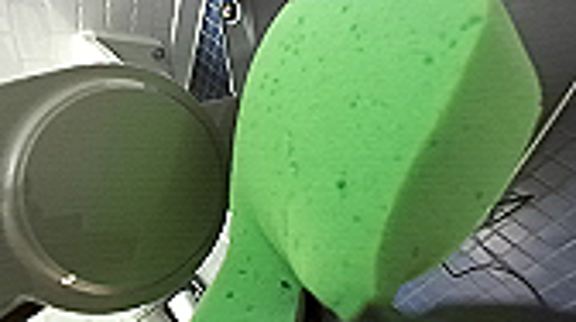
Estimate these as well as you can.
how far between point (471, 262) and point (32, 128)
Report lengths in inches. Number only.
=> 37.0
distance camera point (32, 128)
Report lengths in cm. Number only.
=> 12.0
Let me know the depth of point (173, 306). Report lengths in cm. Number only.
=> 110.6
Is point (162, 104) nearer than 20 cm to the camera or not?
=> yes
